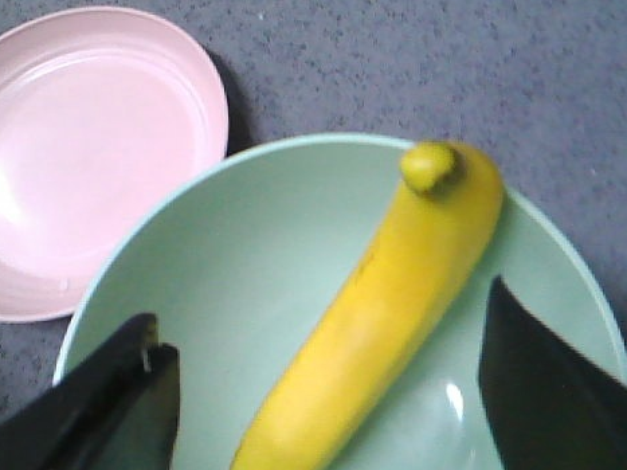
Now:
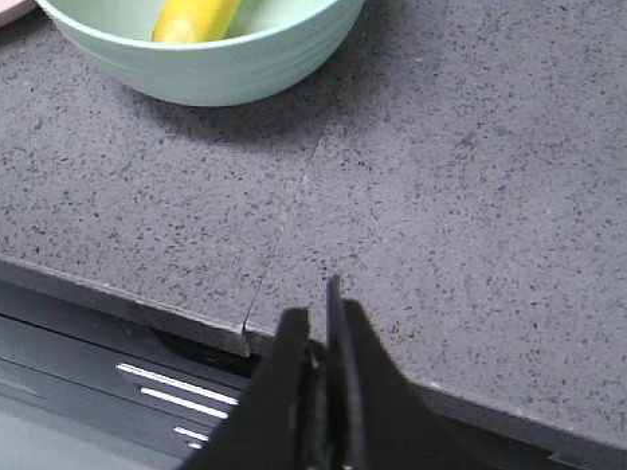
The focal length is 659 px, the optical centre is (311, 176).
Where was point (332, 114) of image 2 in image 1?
out of view
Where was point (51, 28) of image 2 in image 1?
hidden
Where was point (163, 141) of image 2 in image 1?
out of view
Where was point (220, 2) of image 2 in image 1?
[336, 445]
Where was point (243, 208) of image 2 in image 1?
out of view
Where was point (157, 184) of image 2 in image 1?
out of view
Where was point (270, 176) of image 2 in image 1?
out of view
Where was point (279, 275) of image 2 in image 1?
out of view
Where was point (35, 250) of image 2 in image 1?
out of view
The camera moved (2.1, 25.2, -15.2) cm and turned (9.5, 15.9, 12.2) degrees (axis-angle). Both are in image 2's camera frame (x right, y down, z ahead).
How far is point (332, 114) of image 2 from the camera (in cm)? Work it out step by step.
Match in image 1: out of view, so can't triangulate
Depth ≈ 39.9 cm
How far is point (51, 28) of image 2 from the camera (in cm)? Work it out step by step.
Match in image 1: hidden, so can't triangulate
Depth ≈ 44.5 cm
